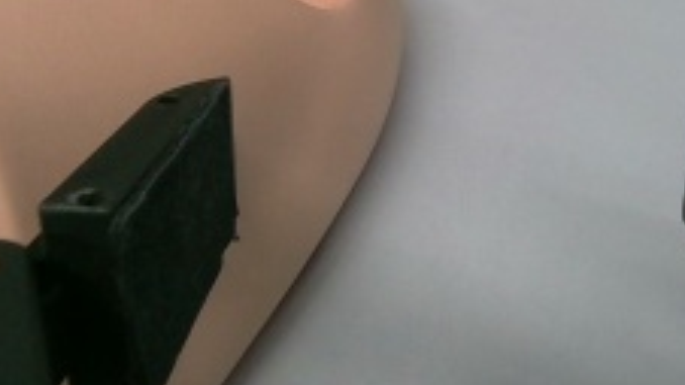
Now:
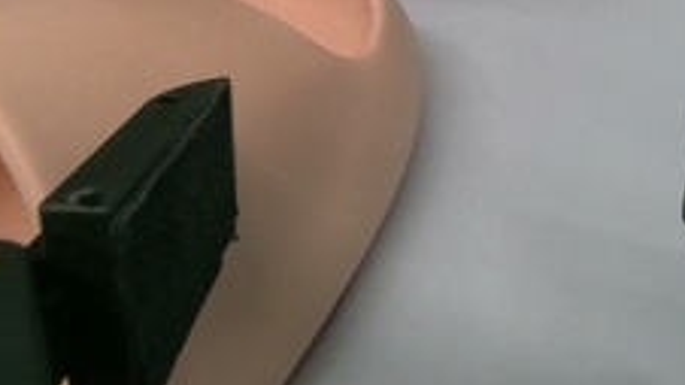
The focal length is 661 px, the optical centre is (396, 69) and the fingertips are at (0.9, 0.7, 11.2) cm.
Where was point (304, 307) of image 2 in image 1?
[277, 262]
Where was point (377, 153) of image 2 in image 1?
[353, 106]
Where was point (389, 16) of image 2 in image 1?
out of view
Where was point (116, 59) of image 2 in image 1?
[75, 8]
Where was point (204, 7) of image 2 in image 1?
out of view
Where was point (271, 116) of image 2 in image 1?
[241, 68]
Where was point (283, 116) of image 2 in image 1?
[253, 67]
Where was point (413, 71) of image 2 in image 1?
[393, 24]
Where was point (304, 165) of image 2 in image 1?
[275, 118]
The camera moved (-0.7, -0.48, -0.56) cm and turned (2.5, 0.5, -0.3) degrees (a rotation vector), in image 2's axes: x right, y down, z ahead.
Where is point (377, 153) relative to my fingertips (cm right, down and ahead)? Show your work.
Match in image 1: (353, 106)
Lens distortion: small
Corrected for the turn = (353, 106) rotated by (-2.5, -0.5, 0.3) degrees = (347, 135)
Parallax in x = 347 - 377 = -30 px
Pixels from centre = 347 - 396 = -49 px
Depth = (focal length · move right - pixels from centre · move ahead) / parallax = (661 · (-0.7) - (-49) · (-0.56)) / (-30) = (-462.7 - 27.44) / (-30) = -490.14 / (-30) = 16.3 cm
Right of the camera = (x - centre x) · depth / focal length = (377 - 396) · 16.3 / 661 = -0.5 cm
Down from the camera = (y - centre y) · depth / focal length = (153 - 69) · 16.3 / 661 = 2.1 cm
Offset = (right, down, depth) - fingertips = (-0.5, 2.1, 16.3) - (0.9, 0.7, 11.2) = (-1.4, 1.4, 5.1) cm
Between the fingers? no
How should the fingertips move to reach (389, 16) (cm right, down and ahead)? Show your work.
Match in image 1: out of view, so can't triangulate
Depth by eye ≈ 18.6 cm
Right of the camera = (x - centre x) · depth / focal length = (389 - 396) · 18.6 / 661 = -0.2 cm
Down from the camera = (y - centre y) · depth / focal length = (16 - 69) · 18.6 / 661 = -1.5 cm
Offset = (right, down, depth) - fingertips = (-0.2, -1.5, 18.6) - (0.9, 0.7, 11.2) = (-1.1, -2.2, 7.4) cm
Between the fingers? no
